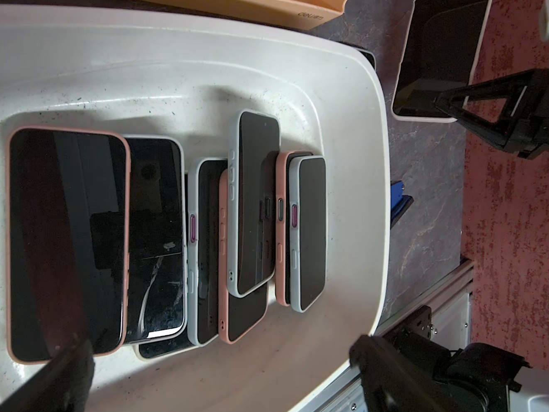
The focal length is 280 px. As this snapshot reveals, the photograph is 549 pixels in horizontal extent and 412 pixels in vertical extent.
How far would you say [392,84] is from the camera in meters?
0.43

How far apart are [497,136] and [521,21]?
15.94 inches

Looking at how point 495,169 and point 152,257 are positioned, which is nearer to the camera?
point 152,257

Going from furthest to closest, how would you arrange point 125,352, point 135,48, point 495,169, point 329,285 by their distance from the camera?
1. point 495,169
2. point 329,285
3. point 125,352
4. point 135,48

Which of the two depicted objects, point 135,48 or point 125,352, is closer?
point 135,48

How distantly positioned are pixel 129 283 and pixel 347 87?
0.25 metres

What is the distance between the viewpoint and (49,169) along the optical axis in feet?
0.50

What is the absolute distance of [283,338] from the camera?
0.31 meters

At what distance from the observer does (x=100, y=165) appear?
0.553 ft

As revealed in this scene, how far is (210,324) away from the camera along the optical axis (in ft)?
0.79

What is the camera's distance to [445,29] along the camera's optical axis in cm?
38.7

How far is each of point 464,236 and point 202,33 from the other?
746 mm

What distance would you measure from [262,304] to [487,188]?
59.9cm

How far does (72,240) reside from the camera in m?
0.16

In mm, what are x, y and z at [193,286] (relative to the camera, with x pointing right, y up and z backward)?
(-68, -62, -224)

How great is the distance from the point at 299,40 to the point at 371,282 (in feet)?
0.79

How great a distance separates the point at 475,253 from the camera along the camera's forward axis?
712 millimetres

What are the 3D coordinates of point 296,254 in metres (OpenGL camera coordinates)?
(0.019, -0.044, -0.285)

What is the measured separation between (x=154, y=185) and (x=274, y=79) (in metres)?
0.15

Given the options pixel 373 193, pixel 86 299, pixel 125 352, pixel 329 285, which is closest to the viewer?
pixel 86 299

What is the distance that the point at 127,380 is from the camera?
226 mm

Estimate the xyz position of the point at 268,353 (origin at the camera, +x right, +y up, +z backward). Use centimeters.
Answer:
(-0.9, -14.0, -29.4)

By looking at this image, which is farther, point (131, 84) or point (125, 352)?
point (125, 352)
